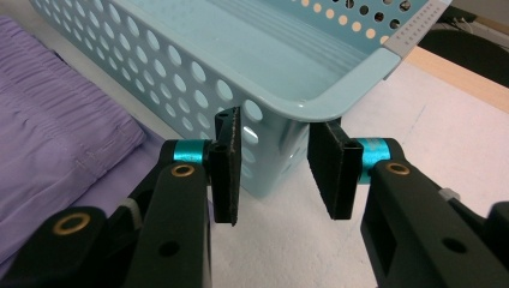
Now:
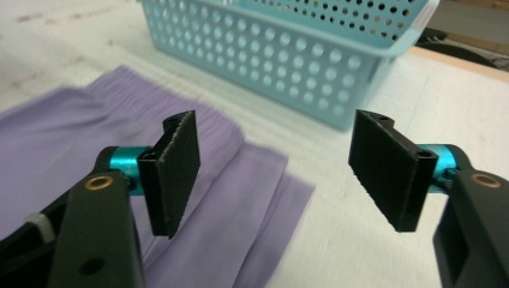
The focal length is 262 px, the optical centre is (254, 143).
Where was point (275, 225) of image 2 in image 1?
out of view
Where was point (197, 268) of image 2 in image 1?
out of view
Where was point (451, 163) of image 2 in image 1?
on the gripper
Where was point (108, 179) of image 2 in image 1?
on the gripper
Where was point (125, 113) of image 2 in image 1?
out of view
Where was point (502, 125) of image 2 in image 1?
out of view
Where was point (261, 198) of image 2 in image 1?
out of view
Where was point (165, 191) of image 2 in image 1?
on the gripper
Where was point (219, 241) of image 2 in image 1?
out of view
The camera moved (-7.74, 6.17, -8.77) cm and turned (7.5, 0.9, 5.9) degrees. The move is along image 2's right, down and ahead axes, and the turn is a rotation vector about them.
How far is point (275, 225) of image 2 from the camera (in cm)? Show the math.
In image 1: out of view, so can't triangulate
Estimated depth ≈ 17.3 cm
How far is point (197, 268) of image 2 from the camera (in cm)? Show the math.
In image 1: out of view, so can't triangulate
Estimated depth ≈ 15.1 cm
